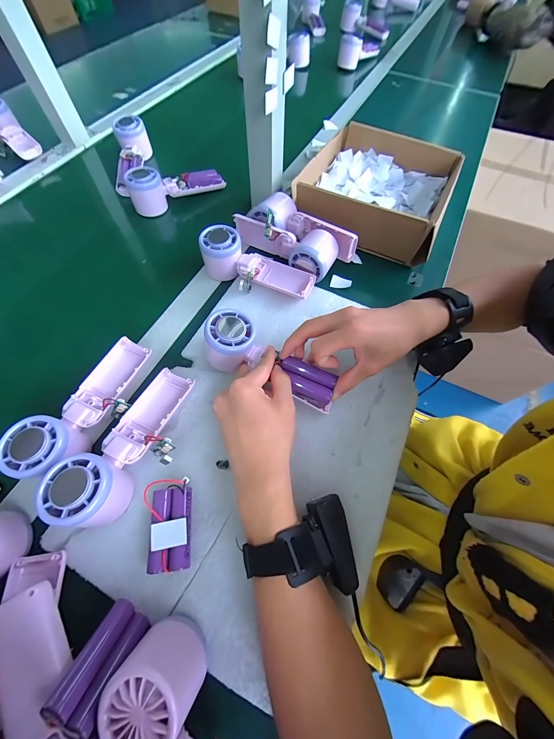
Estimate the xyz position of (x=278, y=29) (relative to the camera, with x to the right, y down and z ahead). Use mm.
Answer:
(1, -360, 297)

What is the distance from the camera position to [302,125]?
0.888 meters

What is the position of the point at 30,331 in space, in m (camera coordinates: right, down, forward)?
(-0.611, -0.095, 0.698)

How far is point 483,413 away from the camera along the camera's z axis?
1.125 metres

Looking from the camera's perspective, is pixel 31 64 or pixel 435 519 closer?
pixel 435 519

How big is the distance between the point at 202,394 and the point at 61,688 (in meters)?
0.237

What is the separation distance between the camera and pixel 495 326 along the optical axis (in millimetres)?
360

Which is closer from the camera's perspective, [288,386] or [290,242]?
[288,386]

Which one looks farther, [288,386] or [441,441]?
[441,441]

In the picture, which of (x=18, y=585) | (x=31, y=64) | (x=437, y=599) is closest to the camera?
(x=18, y=585)

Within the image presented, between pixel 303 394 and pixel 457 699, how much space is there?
16.40 inches

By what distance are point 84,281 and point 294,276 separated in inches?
24.65

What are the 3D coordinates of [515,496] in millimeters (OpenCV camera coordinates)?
(206, 109, 243)

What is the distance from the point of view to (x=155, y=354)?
0.352m

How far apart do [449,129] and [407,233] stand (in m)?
0.779

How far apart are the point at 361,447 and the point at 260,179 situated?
41.5 centimetres

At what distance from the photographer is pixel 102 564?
253 millimetres

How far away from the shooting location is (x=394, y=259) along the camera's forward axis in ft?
1.429

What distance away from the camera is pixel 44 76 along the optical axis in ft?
1.556

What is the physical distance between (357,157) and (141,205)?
0.390m

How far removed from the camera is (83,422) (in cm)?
28.9

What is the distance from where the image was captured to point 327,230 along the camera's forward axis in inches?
15.36

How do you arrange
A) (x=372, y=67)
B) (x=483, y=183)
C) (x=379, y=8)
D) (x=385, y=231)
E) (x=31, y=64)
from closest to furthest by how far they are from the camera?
(x=385, y=231), (x=31, y=64), (x=483, y=183), (x=372, y=67), (x=379, y=8)
